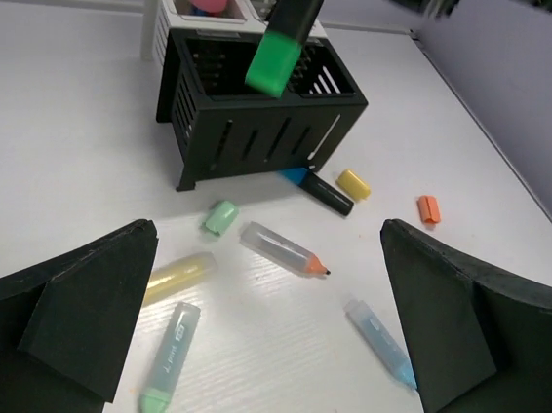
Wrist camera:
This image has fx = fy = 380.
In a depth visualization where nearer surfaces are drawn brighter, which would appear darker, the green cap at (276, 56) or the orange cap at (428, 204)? the orange cap
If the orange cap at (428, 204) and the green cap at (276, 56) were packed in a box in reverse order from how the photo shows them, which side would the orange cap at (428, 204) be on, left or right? left
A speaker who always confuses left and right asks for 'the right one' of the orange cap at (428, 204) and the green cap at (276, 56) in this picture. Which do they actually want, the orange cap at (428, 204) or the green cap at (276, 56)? the green cap
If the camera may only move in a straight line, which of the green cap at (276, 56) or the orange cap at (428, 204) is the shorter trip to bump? the green cap
